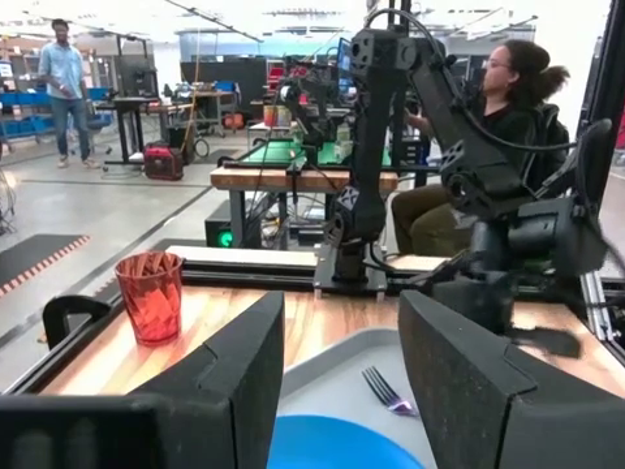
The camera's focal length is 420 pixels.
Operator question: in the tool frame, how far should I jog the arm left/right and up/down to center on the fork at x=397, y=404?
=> 91 mm to the right and 290 mm down.
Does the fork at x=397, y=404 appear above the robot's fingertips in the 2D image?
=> No.
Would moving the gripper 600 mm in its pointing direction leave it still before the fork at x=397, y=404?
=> No.
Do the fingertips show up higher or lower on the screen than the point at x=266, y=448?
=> Higher.
